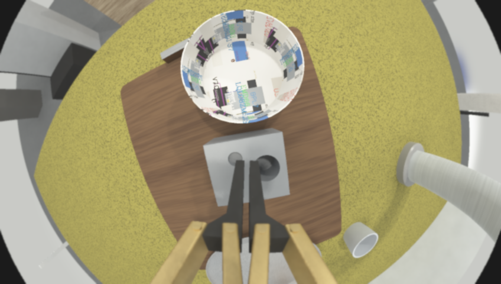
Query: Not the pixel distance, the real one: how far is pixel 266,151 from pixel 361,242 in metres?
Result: about 0.286 m
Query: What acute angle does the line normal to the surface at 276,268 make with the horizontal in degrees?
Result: about 90 degrees
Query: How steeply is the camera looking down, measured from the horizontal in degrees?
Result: about 81 degrees
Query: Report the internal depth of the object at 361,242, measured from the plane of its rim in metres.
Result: about 0.039 m
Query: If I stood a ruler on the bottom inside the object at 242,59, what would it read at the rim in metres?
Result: about 0.059 m
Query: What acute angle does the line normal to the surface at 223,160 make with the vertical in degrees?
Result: about 0 degrees
